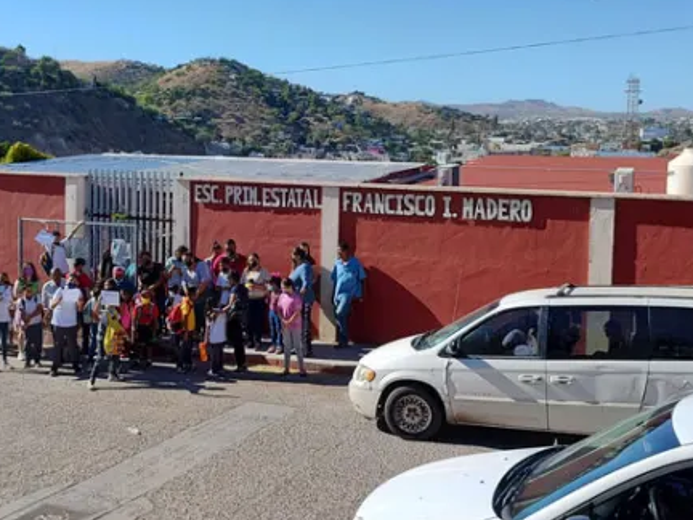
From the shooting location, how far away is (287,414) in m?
11.4

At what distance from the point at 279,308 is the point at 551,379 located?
474 centimetres

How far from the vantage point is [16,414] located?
1133cm

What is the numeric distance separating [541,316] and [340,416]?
2.89 m

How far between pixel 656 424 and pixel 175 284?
10.0 m

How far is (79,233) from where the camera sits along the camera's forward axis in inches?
654

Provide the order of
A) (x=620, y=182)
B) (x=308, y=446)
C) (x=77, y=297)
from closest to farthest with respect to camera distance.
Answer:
(x=308, y=446), (x=77, y=297), (x=620, y=182)

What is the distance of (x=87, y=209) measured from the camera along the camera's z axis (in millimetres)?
17162

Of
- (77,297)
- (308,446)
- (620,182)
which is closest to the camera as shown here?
(308,446)

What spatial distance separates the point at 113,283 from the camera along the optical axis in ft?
42.5

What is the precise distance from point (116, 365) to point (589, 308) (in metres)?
6.66

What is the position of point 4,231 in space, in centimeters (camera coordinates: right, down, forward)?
(-666, -53, 1810)

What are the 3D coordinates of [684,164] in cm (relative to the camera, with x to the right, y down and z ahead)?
(511, -146, 1470)

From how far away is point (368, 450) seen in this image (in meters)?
9.98

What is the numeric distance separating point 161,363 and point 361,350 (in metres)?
3.05

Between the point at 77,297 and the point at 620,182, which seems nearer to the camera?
the point at 77,297

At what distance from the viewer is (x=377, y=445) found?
33.3ft

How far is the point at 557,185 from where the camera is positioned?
18856mm

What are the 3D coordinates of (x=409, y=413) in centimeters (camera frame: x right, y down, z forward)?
(66, 161, 1026)

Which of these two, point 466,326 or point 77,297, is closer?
point 466,326

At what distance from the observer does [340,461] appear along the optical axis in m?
9.60

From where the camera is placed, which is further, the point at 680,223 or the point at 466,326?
the point at 680,223

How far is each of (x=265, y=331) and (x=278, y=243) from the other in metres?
1.47
